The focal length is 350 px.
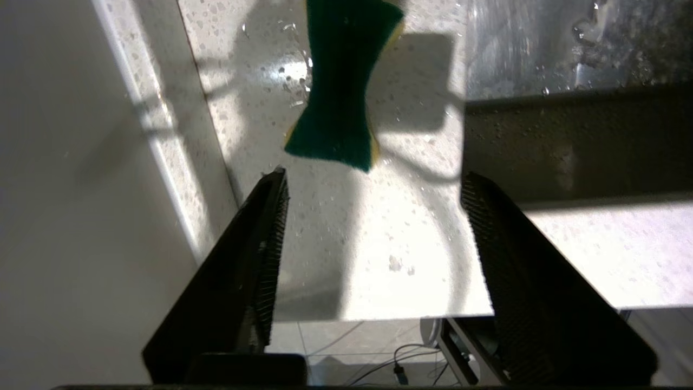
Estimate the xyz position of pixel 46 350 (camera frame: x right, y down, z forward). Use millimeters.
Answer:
(-100, 49, 118)

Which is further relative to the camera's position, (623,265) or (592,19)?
(592,19)

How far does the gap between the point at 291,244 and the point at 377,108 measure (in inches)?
4.35

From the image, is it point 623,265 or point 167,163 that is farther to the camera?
point 623,265

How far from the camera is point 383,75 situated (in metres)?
0.187

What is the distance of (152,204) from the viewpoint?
0.555 ft

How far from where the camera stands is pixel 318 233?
0.787ft

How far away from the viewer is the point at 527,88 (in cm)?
38.6

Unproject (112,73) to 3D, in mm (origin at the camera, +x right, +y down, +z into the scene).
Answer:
(-97, -55, 146)

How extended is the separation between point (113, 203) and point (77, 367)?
63 millimetres

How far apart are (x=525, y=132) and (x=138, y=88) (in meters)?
0.328

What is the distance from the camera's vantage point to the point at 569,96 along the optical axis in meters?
0.386

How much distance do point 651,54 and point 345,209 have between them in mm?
393

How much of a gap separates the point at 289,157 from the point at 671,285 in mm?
301

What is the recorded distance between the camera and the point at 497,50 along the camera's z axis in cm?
37.1

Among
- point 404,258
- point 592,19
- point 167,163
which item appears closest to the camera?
point 167,163

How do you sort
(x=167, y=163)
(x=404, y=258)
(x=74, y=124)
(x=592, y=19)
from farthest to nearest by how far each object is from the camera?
(x=592, y=19) > (x=404, y=258) > (x=167, y=163) > (x=74, y=124)

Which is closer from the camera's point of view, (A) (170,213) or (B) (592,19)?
(A) (170,213)

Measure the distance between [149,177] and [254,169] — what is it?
0.069 meters

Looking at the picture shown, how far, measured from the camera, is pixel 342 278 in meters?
0.262

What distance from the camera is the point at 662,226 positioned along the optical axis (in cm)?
23.7

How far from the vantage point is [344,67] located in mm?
171

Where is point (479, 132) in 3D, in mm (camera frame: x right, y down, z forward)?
(137, -71, 349)
